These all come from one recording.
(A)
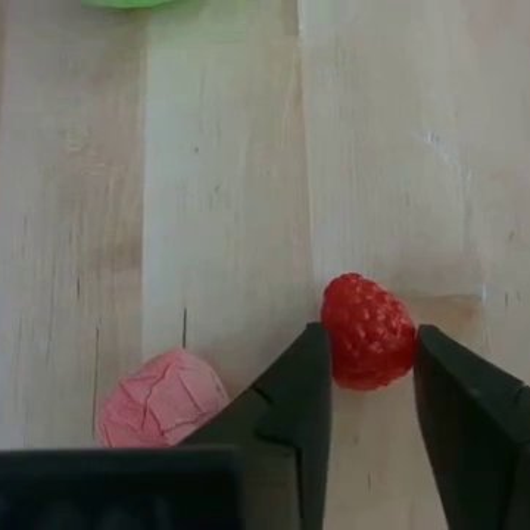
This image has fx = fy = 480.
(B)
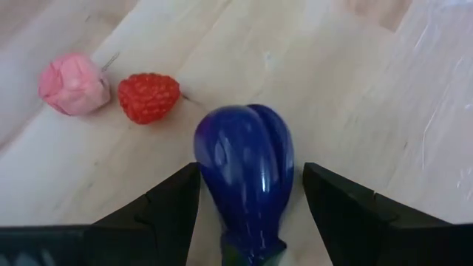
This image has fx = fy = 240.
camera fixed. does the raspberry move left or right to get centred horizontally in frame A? left
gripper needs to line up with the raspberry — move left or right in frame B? left
